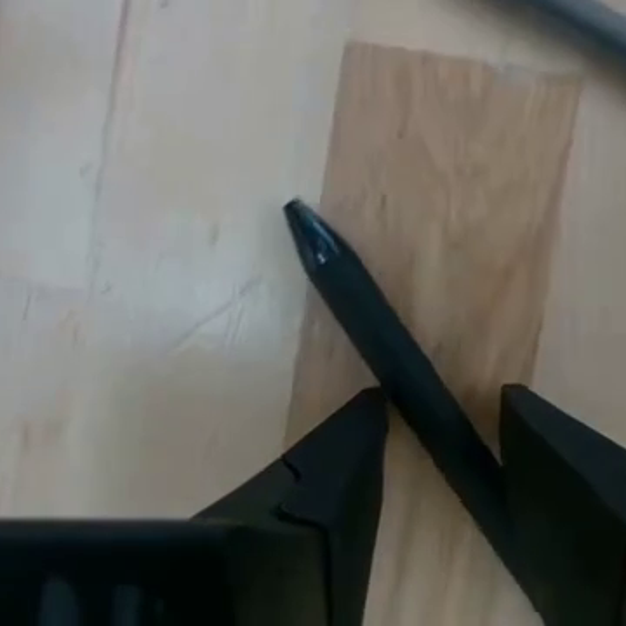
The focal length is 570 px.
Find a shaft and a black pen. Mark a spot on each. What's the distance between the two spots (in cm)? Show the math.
Shaft: at (433, 425), depth ≈ 9.2 cm
Black pen: at (372, 331), depth ≈ 9.0 cm
Difference in the image plane ≈ 1.8 cm
Depth difference = 9.2 - 9.0 = 0.2 cm
Straight-line distance = √(difference in the image plane² + depth difference²) = √(1.8² + 0.2²) = 1.8 cm
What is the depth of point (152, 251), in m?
0.09
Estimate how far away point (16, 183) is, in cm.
9.3
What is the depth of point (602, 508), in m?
0.07
